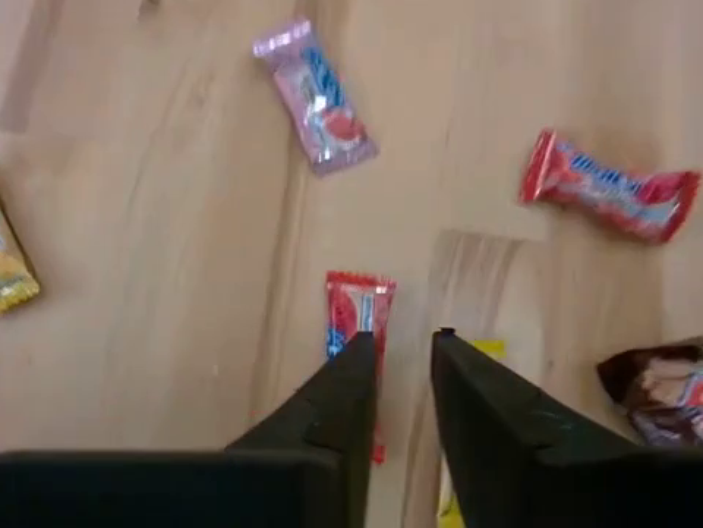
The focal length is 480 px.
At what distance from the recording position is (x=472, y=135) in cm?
18.6

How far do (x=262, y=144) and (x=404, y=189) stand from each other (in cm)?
5.8

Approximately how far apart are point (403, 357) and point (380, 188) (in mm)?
64

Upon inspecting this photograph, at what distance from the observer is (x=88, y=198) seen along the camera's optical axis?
182 millimetres

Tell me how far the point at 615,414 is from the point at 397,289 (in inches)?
3.46

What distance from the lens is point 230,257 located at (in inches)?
6.96

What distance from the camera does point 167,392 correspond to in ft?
0.548

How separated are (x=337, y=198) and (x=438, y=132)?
0.048 metres

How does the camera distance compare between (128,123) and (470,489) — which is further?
(128,123)

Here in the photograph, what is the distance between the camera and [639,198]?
0.166m

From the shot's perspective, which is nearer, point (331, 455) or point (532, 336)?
point (331, 455)

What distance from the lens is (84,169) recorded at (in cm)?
18.5

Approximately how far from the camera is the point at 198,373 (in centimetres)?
16.8

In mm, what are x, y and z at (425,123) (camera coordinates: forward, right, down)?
(187, 29, -55)

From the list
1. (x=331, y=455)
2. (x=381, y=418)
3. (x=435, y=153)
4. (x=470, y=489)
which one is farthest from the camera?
(x=435, y=153)

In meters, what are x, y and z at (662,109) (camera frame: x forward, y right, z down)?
(0.187, 0.125, -0.062)

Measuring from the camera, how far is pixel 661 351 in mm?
151
